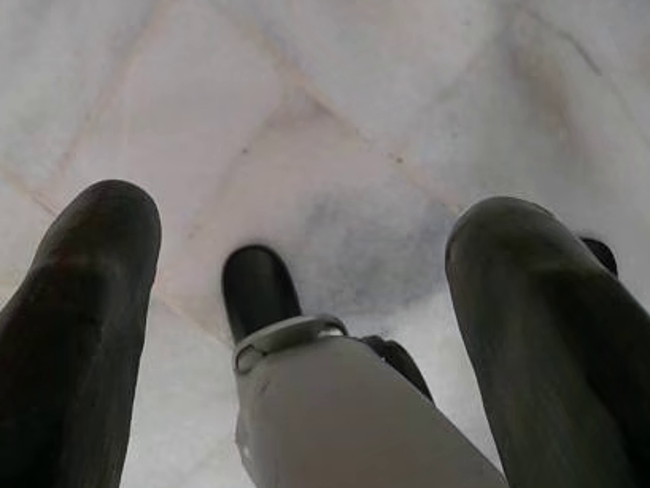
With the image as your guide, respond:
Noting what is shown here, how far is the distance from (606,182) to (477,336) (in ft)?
2.107

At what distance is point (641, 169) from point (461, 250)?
2.155 ft

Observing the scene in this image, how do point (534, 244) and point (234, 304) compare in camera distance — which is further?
point (234, 304)

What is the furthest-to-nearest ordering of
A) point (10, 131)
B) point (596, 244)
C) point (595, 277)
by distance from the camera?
1. point (596, 244)
2. point (10, 131)
3. point (595, 277)

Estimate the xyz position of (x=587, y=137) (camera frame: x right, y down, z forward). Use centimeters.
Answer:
(26.4, -10.9, 67.1)

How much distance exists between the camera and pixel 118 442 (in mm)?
83

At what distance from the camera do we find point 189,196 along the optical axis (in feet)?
2.039

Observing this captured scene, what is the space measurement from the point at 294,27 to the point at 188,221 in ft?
0.718

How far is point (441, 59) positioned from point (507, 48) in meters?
0.069

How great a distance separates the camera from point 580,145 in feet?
2.201

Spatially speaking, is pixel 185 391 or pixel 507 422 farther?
pixel 185 391

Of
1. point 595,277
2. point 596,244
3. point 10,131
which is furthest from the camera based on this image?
point 596,244

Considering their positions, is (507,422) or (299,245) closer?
(507,422)

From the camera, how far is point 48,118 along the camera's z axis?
0.600 metres

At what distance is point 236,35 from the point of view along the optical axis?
24.19 inches

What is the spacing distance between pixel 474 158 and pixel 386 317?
0.597ft

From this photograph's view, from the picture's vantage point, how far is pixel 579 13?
657 millimetres

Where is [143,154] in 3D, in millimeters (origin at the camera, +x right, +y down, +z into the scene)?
(-179, -88, 613)

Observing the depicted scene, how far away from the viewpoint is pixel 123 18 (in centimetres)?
60.0

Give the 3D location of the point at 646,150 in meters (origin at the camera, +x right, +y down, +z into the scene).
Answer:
(0.326, -0.097, 0.680)

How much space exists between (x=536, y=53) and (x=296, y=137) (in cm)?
25.7

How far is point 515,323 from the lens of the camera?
83 millimetres

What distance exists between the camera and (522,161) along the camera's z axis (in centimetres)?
66.4
